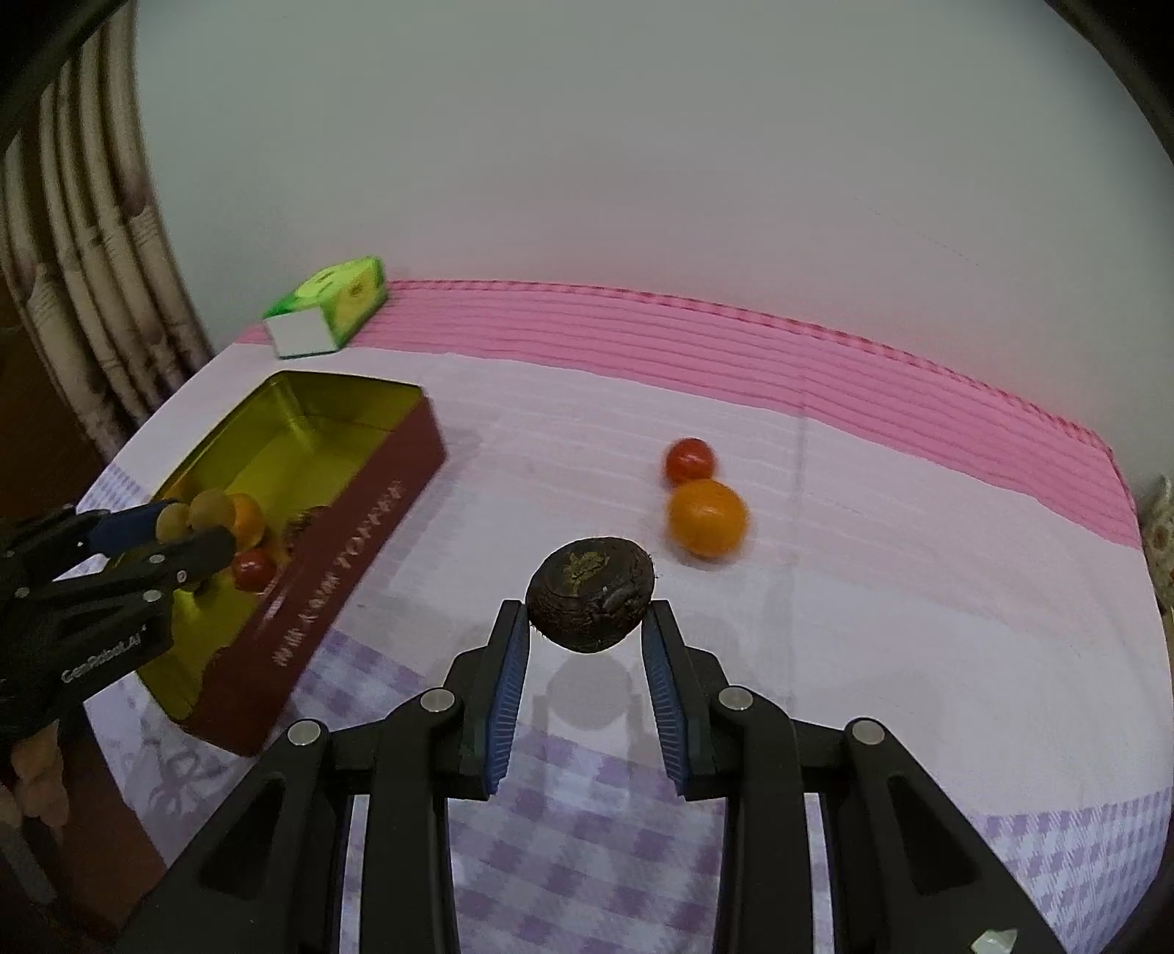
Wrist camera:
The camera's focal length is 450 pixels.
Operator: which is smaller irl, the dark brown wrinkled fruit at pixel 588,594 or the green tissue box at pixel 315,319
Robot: The dark brown wrinkled fruit.
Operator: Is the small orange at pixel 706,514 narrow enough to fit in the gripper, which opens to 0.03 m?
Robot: No.
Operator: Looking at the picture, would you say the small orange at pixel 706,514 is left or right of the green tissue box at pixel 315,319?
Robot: Right.
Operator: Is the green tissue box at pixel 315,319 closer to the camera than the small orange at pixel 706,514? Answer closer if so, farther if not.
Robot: Farther.
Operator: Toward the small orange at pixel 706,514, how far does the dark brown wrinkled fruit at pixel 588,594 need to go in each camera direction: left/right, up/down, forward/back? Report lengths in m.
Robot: Right by 0.057 m; up by 0.016 m; forward by 0.099 m.
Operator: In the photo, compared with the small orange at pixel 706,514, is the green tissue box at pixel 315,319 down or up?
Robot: Up.
